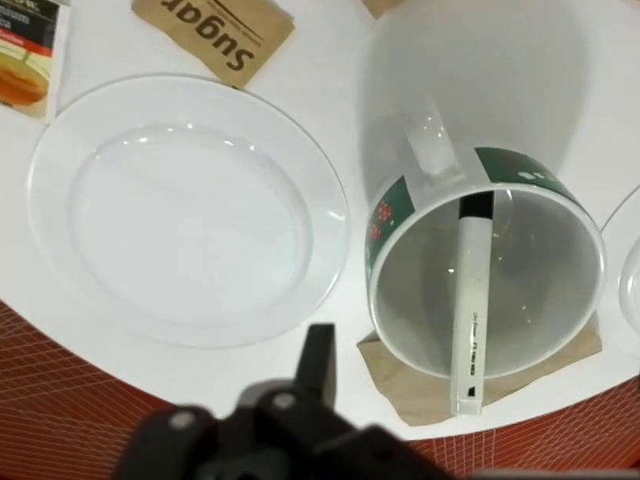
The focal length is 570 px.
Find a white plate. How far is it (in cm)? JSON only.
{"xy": [187, 196], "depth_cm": 32.8}
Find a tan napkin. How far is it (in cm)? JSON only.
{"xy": [415, 391], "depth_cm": 43.5}
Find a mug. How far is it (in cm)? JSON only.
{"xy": [547, 251], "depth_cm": 31.8}
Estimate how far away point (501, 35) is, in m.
0.294
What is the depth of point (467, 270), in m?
0.288
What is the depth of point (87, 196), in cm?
32.4
